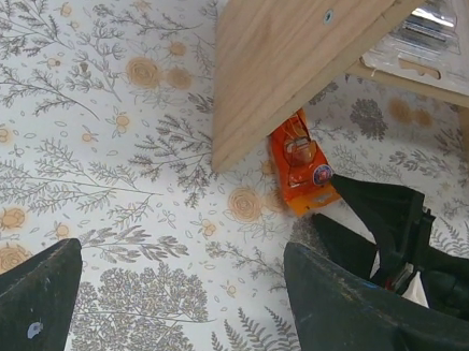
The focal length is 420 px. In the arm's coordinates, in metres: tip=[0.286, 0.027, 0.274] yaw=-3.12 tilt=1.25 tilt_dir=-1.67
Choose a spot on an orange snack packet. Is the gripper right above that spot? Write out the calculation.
Orange snack packet: at (304, 173)
Where the gripper would land: (90, 311)
Gap right in the picture ≈ 0.213 m
Gap up in the picture ≈ 0.149 m
Picture right, in the arm's axes = (cos(yaw), sin(yaw)) = (cos(-3.12), sin(-3.12)) = (-1.000, -0.022)
Picture up, in the arm's axes = (-sin(yaw), cos(yaw)) = (0.022, -1.000)
Move = gap right * picture right + gap up * picture up = 0.213 * (-1.000, -0.022) + 0.149 * (0.022, -1.000) = (-0.210, -0.154) m
Target = tip + move = (0.286, 0.027) + (-0.210, -0.154) = (0.076, -0.127) m
Distance to move = sqrt((-0.210)^2 + (-0.154)^2) = 0.260 m
Lined up (within 0.02 m)? 0.260 >= 0.02, so no
